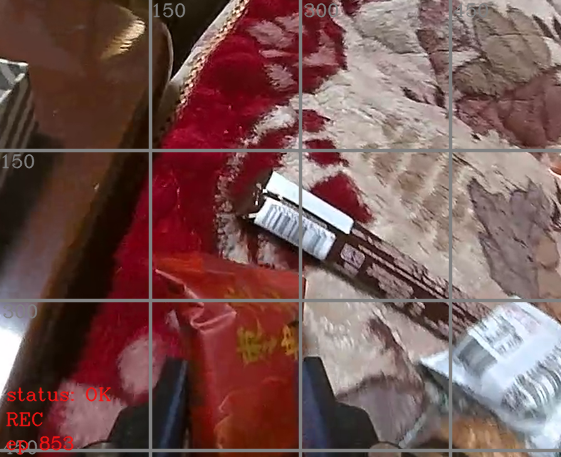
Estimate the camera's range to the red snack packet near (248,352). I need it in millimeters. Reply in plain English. Roughly 108 mm from the viewpoint.
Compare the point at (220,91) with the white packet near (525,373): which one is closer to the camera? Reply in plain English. Going with the white packet near (525,373).
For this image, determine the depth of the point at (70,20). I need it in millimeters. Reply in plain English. It's about 210 mm away.
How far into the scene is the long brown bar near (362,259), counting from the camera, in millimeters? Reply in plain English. Estimated at 181 mm.
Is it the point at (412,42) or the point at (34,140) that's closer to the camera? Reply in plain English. Looks like the point at (34,140).
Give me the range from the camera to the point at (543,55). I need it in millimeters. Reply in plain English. Roughly 318 mm.
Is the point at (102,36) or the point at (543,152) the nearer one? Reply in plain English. Going with the point at (102,36).
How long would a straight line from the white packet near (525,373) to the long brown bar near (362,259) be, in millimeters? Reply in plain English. Just about 85 mm.
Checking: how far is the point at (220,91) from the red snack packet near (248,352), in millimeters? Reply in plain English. They're about 176 mm apart.
